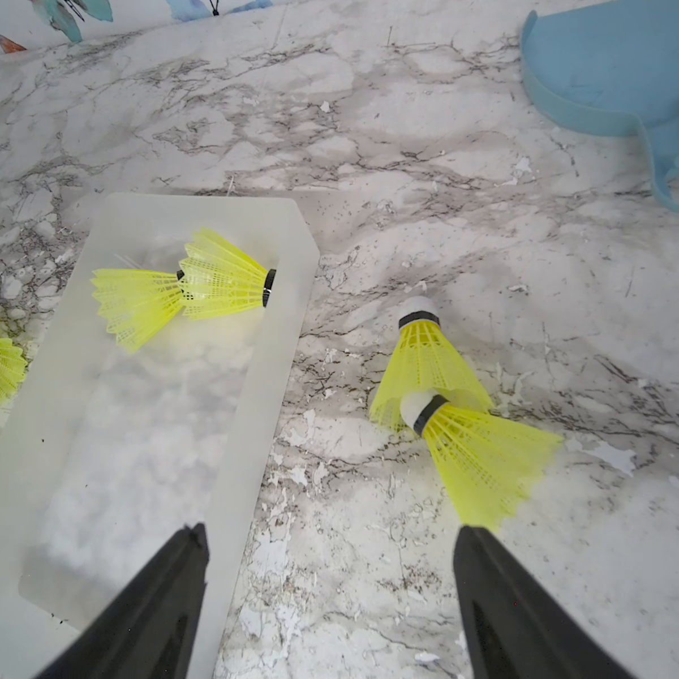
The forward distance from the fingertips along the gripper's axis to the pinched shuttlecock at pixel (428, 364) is 4.4 inches.
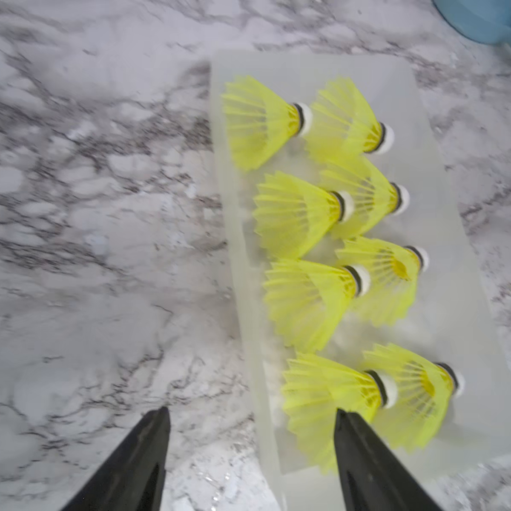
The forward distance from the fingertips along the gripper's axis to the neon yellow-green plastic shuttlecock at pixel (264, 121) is 6.6 inches.
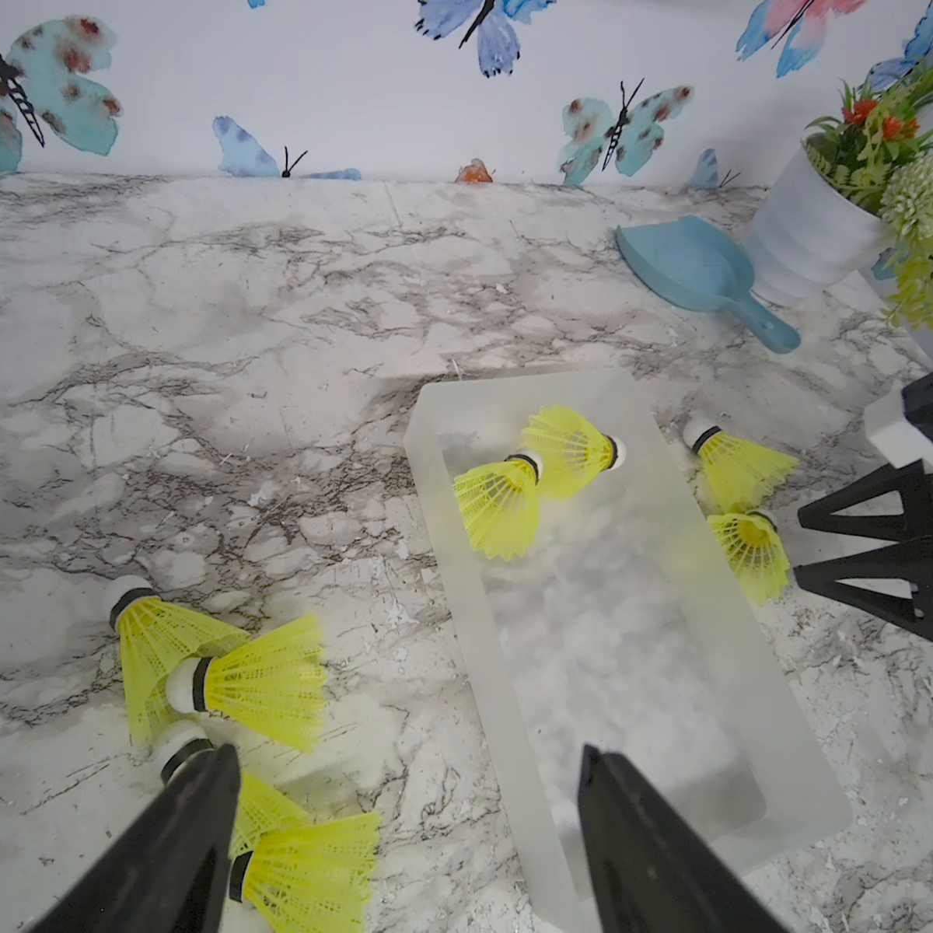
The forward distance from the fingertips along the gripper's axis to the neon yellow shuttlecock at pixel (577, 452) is 10.6 inches.
